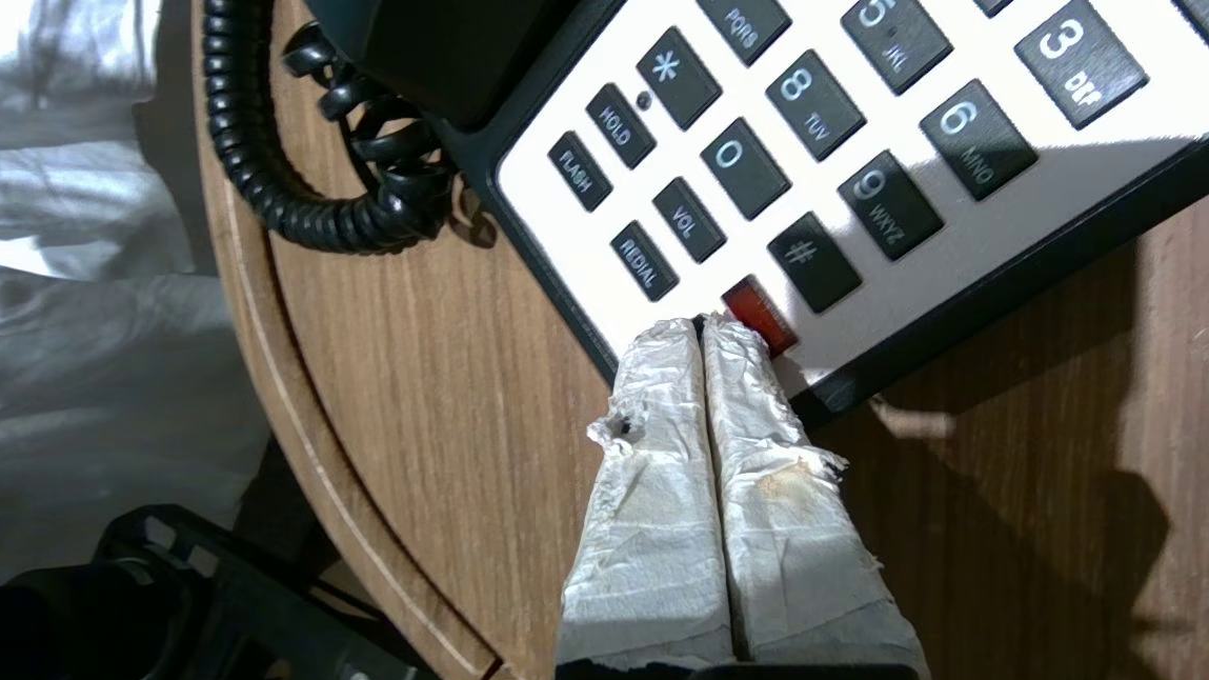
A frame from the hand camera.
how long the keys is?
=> About 0.6 inches, I think.
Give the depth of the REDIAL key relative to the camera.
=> About 5.4 inches from the camera.
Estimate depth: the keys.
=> Around 4.7 inches.
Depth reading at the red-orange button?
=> Approximately 5.0 inches.
